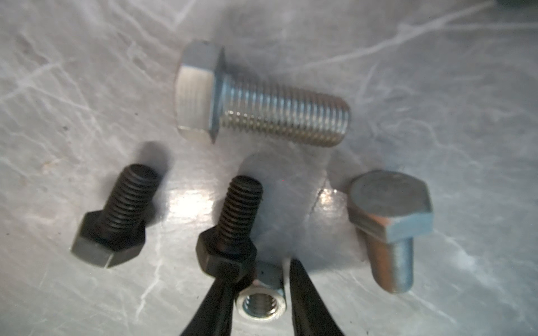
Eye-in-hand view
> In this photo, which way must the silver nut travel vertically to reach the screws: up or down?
up
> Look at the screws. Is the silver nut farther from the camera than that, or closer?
farther
